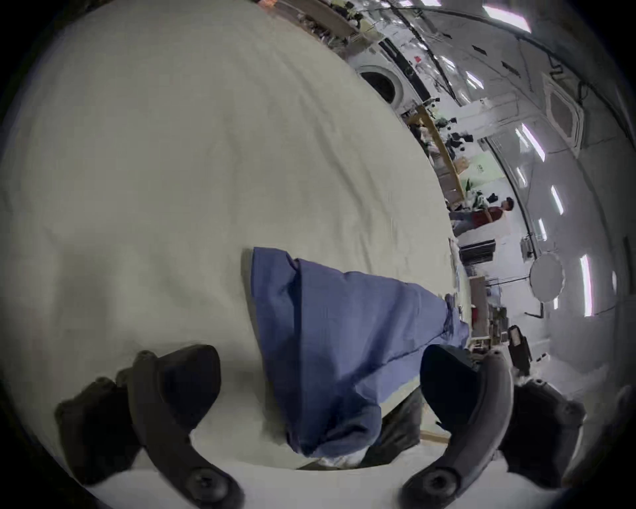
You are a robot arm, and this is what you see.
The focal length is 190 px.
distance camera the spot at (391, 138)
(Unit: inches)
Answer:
Roughly 17.8 inches
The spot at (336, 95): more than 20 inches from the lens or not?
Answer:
No
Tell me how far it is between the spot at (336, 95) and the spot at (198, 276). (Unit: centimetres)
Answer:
Roughly 38.5 centimetres
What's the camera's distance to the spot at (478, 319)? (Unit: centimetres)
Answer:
Roughly 242.5 centimetres
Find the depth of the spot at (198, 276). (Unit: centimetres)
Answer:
Roughly 8.8 centimetres
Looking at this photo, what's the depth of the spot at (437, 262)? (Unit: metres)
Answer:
Roughly 0.472 metres
